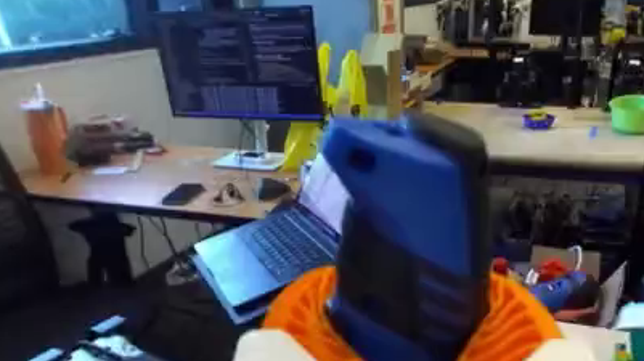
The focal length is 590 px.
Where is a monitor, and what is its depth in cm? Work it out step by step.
Position in the image: (238, 53)
Edges: (237, 11), (242, 118)
Apparent size = sqrt((242 - 237)**2 + (118 - 11)**2) = 107 px
True size ~ 34.8 cm
Distance = focal length * true size / apparent size = 590 * 34.8 / 107 = 191.9 cm
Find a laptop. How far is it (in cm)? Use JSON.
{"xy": [262, 254], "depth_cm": 118.9}
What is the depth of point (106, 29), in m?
2.687
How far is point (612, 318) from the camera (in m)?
1.009
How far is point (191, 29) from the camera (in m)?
1.977
